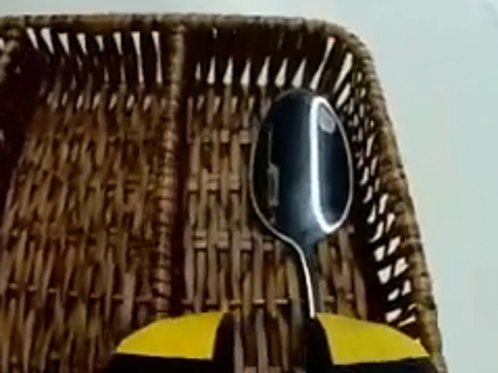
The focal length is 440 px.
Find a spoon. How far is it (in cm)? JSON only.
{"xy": [301, 182], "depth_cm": 16.8}
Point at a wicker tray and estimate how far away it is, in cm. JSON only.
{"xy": [32, 194], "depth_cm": 17.7}
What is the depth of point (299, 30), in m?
0.20
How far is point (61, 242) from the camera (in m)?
0.16
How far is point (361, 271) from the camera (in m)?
0.17
